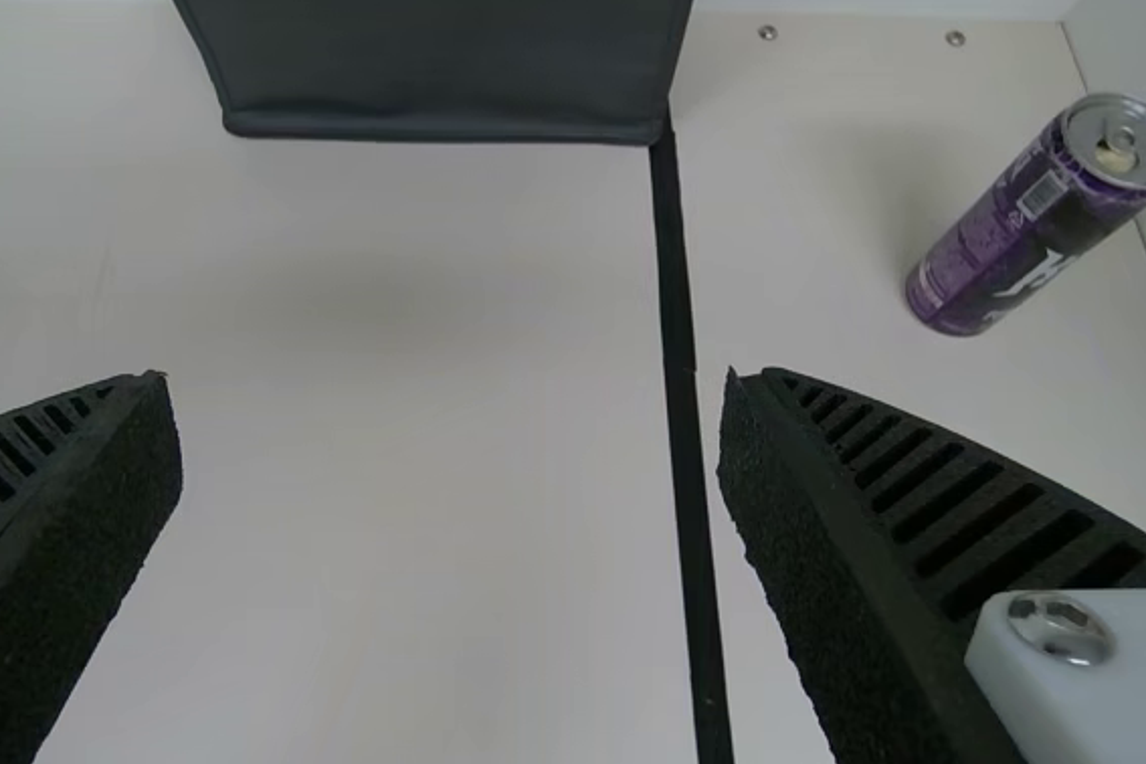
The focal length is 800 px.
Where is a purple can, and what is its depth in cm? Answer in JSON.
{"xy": [1029, 225], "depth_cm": 38.7}
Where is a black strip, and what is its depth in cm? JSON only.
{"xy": [678, 366], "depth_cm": 47.2}
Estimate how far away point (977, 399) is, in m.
0.467
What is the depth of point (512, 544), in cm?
42.6
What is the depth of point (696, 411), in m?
0.460
